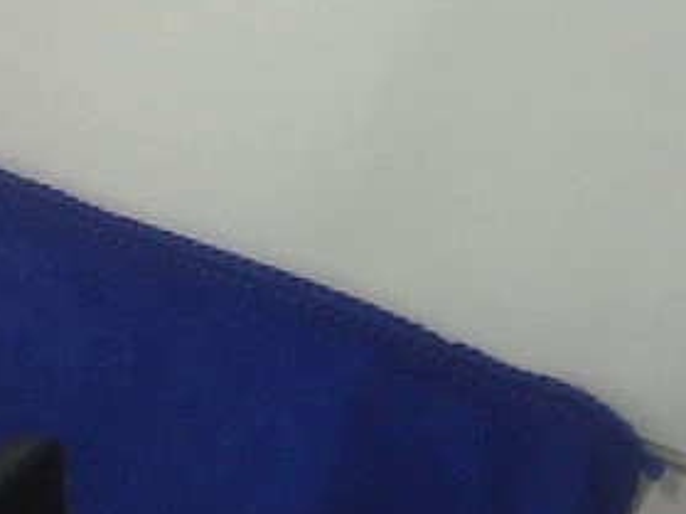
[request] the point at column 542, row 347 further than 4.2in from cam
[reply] Yes.
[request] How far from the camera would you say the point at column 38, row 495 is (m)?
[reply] The camera is 0.114m from the point at column 38, row 495.
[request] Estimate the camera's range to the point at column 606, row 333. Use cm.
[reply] 18.6cm, roughly.
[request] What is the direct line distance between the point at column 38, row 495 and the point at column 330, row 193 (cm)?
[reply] The distance is about 9.7cm.
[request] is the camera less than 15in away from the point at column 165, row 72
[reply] Yes.
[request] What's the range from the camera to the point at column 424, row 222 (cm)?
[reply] The point at column 424, row 222 sits about 19.7cm away.
